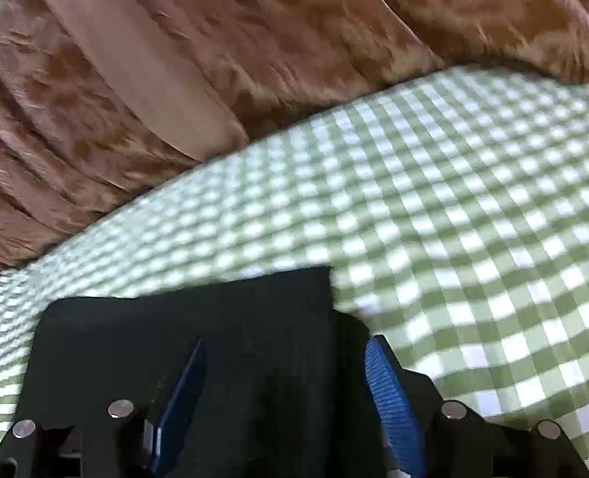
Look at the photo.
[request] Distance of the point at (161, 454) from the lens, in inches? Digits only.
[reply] 2.4
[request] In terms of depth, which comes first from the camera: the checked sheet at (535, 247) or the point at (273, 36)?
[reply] checked sheet at (535, 247)
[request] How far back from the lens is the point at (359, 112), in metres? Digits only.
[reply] 0.398
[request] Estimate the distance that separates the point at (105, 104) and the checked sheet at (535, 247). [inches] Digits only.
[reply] 19.4
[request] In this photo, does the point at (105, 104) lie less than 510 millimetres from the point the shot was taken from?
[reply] yes
